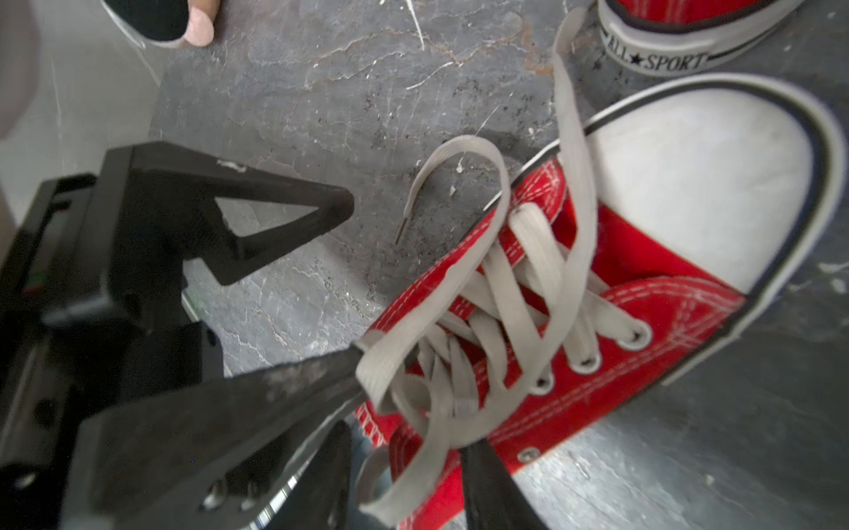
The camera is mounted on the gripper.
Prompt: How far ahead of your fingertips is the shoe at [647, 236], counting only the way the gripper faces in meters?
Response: Estimated 0.034 meters.

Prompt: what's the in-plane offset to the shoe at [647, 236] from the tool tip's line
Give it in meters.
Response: Move 0.081 meters to the right and 0.050 meters up.

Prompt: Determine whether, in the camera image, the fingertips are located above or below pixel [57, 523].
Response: In the camera image, the fingertips are above pixel [57, 523].

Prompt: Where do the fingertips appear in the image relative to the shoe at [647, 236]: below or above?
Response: In the image, the fingertips are below the shoe at [647, 236].

